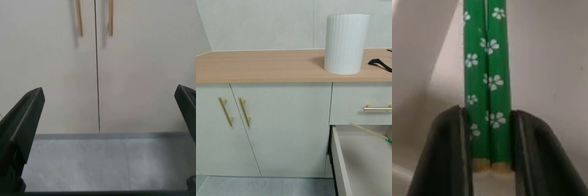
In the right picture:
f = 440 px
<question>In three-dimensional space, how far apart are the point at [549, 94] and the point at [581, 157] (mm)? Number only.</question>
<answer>70</answer>
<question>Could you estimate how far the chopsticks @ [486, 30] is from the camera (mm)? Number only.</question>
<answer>160</answer>
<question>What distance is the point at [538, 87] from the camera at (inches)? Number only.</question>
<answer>17.6</answer>
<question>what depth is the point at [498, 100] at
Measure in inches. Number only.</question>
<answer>5.9</answer>
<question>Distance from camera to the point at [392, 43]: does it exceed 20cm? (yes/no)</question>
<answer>Yes.</answer>
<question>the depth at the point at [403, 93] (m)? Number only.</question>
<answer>0.405</answer>
